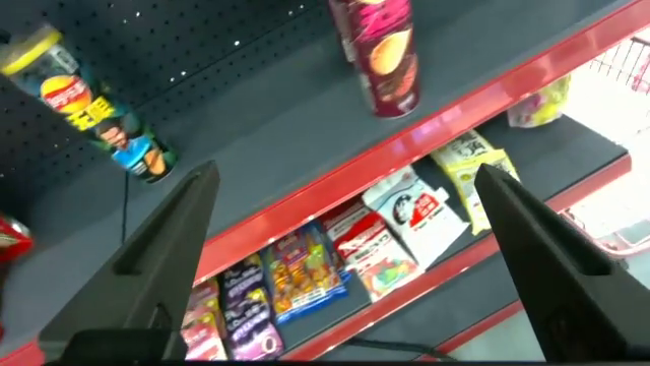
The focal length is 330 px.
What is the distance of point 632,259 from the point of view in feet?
3.308

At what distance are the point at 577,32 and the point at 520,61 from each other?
2.98 inches

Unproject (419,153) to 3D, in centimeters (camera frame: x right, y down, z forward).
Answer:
(11.5, -4.4, 39.9)

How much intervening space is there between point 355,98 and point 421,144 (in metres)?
0.112

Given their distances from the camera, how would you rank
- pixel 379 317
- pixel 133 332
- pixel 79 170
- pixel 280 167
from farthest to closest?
pixel 379 317
pixel 79 170
pixel 280 167
pixel 133 332

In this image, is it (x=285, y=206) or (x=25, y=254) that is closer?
(x=285, y=206)

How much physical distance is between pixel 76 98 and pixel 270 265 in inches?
20.62

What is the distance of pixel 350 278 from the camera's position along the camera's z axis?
29.22 inches

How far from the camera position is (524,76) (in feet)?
1.280

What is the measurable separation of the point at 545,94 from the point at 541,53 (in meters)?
0.473

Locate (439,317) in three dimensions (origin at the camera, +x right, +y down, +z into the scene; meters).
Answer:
(0.350, 0.389, 1.012)

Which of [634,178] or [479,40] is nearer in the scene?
[479,40]

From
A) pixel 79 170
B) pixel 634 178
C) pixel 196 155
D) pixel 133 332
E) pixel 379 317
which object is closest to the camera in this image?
pixel 133 332

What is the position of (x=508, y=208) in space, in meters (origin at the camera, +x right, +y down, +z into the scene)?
(0.057, 0.006, 0.103)

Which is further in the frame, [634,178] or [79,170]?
[634,178]

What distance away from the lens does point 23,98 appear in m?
0.493

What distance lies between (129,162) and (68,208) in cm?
18.4

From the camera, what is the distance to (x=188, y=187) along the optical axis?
10.9 centimetres

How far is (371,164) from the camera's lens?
38.6cm

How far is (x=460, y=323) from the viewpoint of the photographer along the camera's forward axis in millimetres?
986

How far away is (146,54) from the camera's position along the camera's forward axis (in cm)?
51.1

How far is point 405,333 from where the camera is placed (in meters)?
1.013

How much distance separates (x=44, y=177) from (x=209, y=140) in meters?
0.321
